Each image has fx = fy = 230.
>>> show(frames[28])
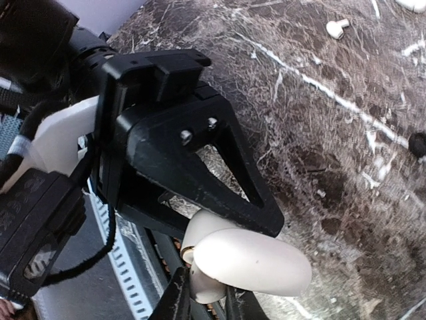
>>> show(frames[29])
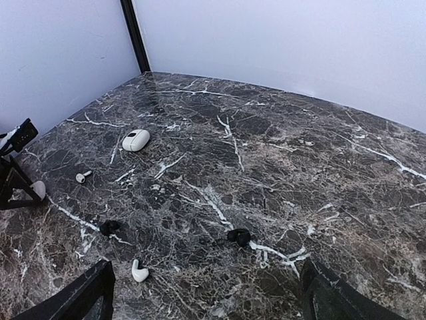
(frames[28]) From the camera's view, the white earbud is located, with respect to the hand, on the right.
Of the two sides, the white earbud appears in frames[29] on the left.
